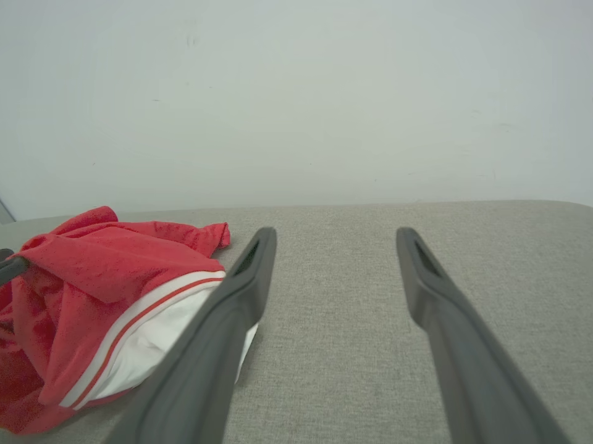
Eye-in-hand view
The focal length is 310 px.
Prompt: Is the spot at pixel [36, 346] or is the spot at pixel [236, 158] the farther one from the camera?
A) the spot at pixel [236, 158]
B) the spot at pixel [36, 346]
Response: A

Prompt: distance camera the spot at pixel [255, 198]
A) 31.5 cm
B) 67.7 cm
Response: B

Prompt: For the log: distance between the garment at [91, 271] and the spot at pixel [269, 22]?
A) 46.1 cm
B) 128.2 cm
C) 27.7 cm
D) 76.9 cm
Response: A

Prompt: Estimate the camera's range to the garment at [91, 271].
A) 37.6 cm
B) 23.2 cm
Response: B

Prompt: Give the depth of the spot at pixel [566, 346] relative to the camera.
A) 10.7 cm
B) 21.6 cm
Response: B

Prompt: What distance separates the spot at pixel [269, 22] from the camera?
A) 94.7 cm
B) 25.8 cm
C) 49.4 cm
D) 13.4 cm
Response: C

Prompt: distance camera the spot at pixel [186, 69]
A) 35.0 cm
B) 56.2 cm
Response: B

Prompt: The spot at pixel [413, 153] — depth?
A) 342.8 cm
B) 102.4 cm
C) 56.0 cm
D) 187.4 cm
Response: C

